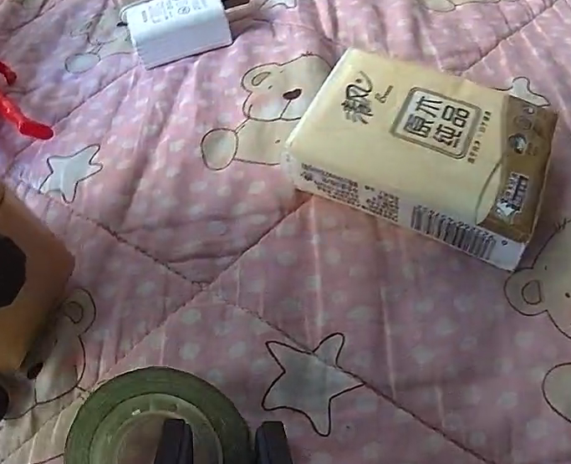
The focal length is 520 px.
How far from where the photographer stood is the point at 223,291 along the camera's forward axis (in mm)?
150

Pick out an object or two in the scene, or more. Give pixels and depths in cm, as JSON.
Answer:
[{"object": "tape", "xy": [108, 434], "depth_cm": 11.5}]

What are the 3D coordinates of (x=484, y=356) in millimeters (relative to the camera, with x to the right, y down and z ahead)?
(55, 32, 129)

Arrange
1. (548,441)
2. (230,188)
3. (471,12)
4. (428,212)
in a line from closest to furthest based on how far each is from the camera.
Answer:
(548,441) → (428,212) → (230,188) → (471,12)

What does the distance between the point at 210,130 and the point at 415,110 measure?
7.8 centimetres

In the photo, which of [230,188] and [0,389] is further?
[230,188]

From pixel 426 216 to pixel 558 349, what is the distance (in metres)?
0.05

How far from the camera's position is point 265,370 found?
0.442 feet

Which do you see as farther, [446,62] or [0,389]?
[446,62]

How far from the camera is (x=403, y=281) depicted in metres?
0.14

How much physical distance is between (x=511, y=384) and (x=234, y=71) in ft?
0.52

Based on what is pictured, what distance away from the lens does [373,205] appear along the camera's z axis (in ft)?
0.50

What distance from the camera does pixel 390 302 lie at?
0.14m

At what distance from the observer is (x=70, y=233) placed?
171 mm

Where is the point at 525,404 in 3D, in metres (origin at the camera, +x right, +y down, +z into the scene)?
(0.065, 0.043, 0.120)

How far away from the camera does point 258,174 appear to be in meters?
0.17

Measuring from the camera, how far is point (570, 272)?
0.456ft

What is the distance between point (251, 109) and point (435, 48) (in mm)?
84
